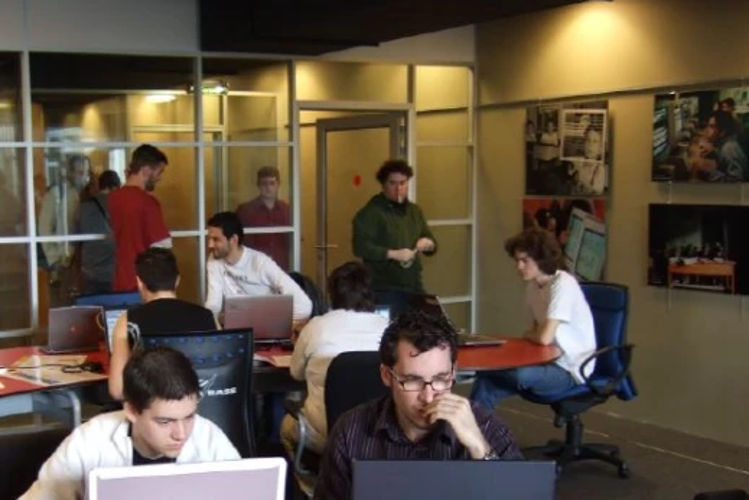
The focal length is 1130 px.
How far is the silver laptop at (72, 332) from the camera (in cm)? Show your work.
Endpoints: (46, 330), (105, 330)
Physical size ≈ 29.7 cm
Size in pixels = 105 - 46 = 59 px
Depth = focal length * physical size / size in pixels = 1130 * 29.7 / 59 = 568.8 cm
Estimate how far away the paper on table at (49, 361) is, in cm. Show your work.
Endpoints: (14, 362), (87, 358)
Physical size ≈ 35.7 cm
Size in pixels = sqrt((87 - 14)^2 + (362 - 358)^2) = 73 px
Depth = focal length * physical size / size in pixels = 1130 * 35.7 / 73 = 552.6 cm
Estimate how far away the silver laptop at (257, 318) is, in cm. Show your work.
Endpoints: (219, 320), (293, 319)
Physical size ≈ 37.7 cm
Size in pixels = sqrt((293 - 219)^2 + (320 - 319)^2) = 74 px
Depth = focal length * physical size / size in pixels = 1130 * 37.7 / 74 = 575.7 cm
